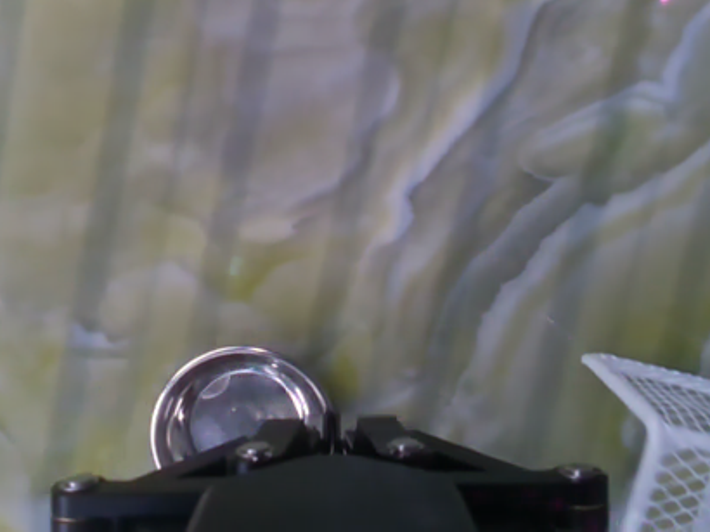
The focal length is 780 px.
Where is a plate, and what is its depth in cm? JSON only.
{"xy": [225, 402], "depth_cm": 26.3}
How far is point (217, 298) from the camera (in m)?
0.27
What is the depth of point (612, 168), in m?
0.26
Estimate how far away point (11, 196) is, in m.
0.26
